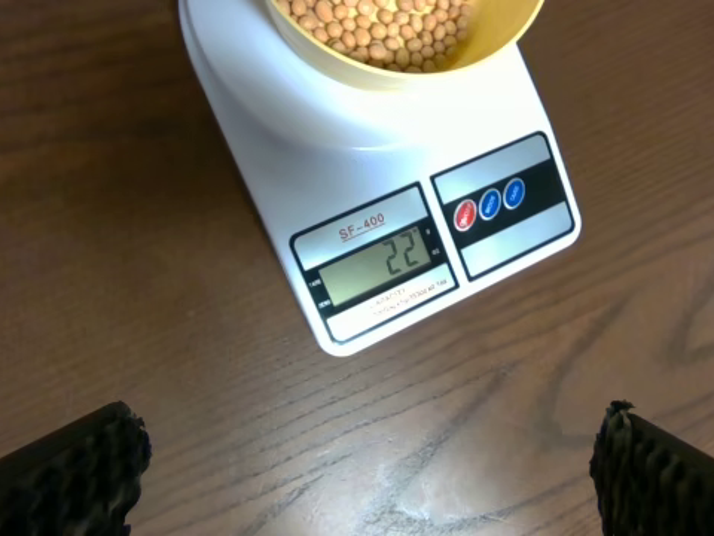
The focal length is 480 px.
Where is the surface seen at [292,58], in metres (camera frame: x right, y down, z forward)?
(-0.026, -0.086, 0.199)

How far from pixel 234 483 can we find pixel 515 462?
0.475ft

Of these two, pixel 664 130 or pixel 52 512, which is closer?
pixel 52 512

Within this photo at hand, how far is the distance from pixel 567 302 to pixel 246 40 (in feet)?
0.682

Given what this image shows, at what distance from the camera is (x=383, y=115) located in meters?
0.211

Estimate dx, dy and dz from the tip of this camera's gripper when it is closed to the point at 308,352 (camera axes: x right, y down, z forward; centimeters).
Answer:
(-2.6, 0.7, 14.2)

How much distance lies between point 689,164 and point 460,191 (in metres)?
0.162

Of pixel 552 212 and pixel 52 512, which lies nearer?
pixel 52 512

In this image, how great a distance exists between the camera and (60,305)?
218 millimetres

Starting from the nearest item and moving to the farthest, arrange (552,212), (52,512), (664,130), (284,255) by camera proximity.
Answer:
1. (52,512)
2. (284,255)
3. (552,212)
4. (664,130)

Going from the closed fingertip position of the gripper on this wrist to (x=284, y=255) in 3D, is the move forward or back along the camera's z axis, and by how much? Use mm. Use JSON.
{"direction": "forward", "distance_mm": 121}

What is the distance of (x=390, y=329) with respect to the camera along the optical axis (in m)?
0.230

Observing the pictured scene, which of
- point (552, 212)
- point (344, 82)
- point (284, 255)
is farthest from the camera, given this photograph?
point (552, 212)

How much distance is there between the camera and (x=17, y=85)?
219 mm

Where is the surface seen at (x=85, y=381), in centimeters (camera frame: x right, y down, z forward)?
(-12.0, 5.1, 21.9)

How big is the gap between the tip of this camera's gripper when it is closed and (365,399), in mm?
149

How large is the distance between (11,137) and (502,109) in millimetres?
227

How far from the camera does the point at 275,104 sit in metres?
0.206

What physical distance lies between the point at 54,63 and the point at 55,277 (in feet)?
0.318

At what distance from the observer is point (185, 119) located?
232 mm

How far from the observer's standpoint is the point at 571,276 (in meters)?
0.265

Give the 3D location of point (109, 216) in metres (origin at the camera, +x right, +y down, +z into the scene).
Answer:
(-0.112, -0.023, 0.224)

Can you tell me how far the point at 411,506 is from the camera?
0.243 meters

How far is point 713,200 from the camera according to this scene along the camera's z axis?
28.5cm

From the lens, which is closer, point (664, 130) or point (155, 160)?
point (155, 160)

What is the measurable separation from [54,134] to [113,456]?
0.609 feet

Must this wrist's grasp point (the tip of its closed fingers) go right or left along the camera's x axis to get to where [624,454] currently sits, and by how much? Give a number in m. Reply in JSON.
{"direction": "right", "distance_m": 0.047}
